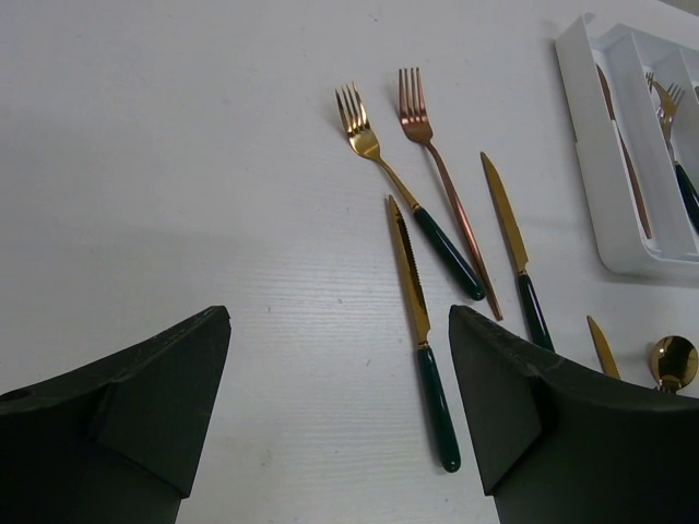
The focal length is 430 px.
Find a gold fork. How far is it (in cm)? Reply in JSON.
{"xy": [353, 115], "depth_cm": 32.7}
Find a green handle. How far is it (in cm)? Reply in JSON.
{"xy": [445, 437], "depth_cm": 27.8}
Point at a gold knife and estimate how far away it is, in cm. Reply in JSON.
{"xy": [603, 349], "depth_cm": 35.8}
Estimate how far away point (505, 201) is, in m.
0.36
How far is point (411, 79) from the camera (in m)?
0.36
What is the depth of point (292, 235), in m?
0.29
